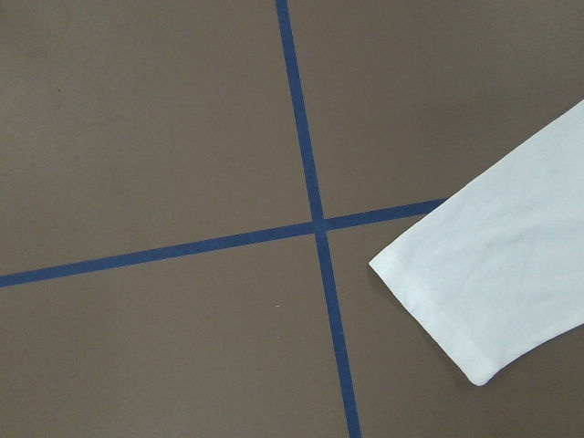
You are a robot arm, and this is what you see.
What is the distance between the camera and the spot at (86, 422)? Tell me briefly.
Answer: Close to 35.8 cm.
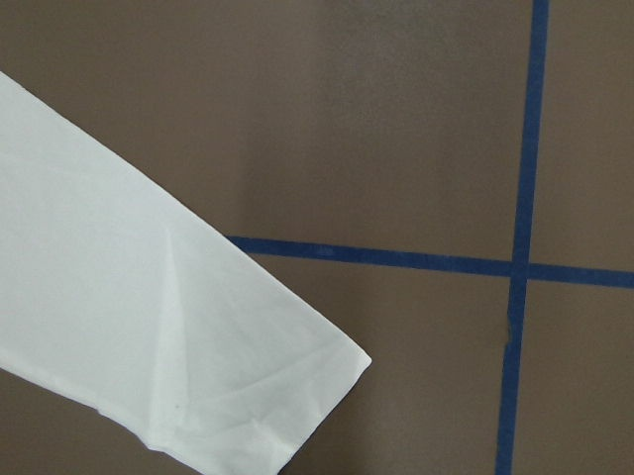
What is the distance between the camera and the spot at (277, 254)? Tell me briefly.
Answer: Close to 29.9 cm.
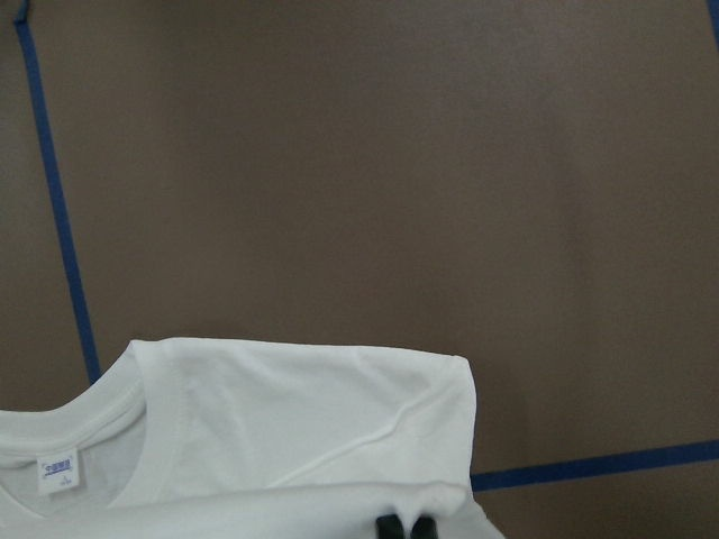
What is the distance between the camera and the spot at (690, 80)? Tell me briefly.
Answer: Close to 26.5 cm.
